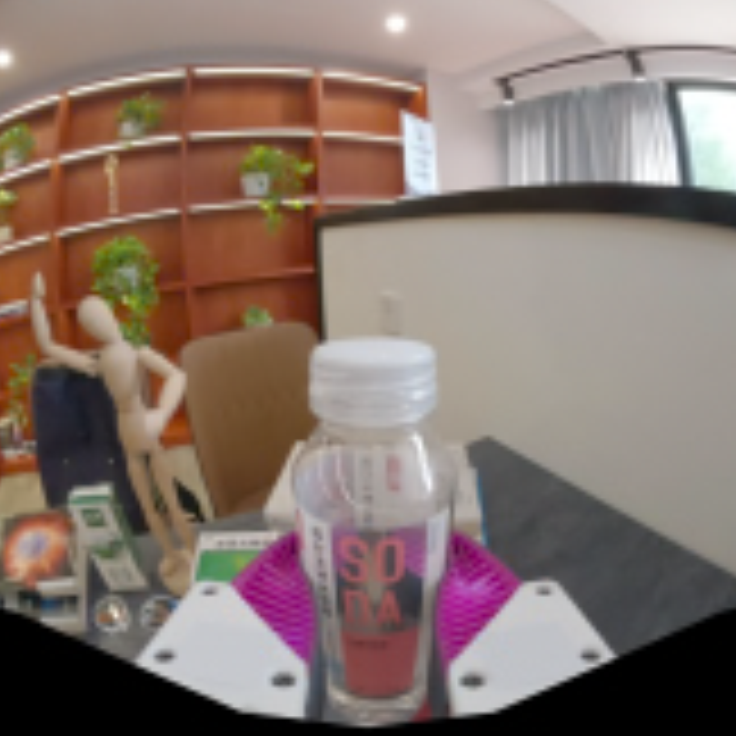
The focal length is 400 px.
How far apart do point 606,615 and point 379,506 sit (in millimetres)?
385

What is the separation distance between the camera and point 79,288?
71.92 inches

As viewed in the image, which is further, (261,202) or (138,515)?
(261,202)

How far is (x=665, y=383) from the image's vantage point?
1.196 ft

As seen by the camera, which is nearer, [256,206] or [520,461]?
[520,461]

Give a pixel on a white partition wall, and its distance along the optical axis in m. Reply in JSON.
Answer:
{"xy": [656, 361], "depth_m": 0.373}

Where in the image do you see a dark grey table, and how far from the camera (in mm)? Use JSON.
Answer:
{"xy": [611, 542], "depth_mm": 388}

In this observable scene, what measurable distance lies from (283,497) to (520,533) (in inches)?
11.45

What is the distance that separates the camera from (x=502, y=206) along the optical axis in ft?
1.800

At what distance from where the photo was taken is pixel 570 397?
509 mm

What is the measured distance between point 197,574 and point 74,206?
2327 mm

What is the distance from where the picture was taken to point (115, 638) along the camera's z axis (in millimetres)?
270

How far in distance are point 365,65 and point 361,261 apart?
6.772 feet

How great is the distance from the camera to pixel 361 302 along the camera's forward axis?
3.451 feet

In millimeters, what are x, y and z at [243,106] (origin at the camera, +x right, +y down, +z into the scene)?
(-766, -1593, 1946)

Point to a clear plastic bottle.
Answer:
(374, 506)

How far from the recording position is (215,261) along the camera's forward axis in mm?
2165

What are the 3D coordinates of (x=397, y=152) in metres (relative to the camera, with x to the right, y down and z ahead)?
(0.201, -1.486, 2.446)

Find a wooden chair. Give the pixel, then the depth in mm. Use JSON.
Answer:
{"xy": [247, 406], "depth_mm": 987}

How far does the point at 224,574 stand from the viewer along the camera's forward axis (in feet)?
1.002

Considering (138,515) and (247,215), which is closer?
(138,515)
